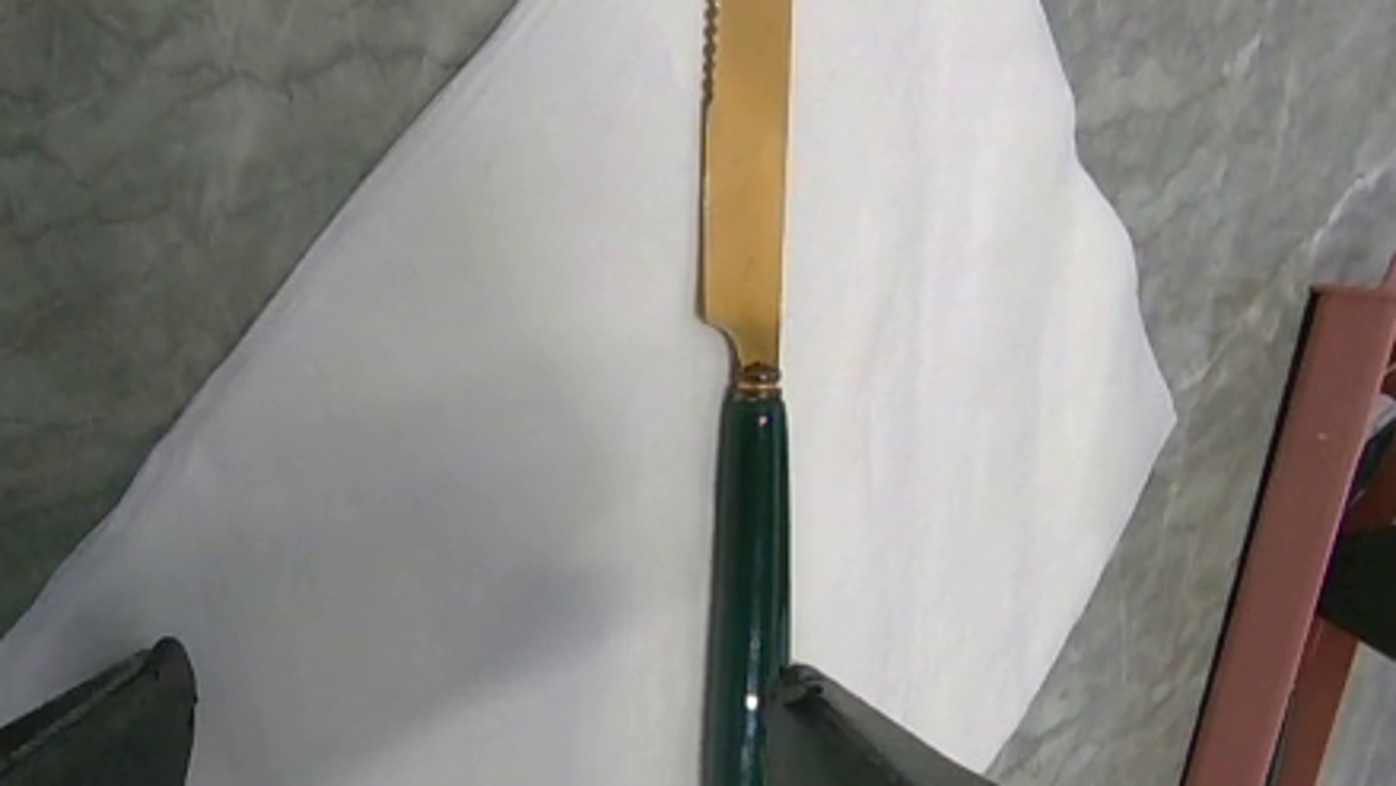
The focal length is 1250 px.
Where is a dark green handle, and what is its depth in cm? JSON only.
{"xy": [748, 615], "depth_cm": 20.6}
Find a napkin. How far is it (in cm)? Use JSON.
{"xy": [414, 529], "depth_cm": 17.0}
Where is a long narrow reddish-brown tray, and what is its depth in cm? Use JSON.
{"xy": [1375, 338], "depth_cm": 32.3}
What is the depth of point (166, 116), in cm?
13.7
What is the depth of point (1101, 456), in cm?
28.4
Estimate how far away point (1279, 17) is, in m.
0.29
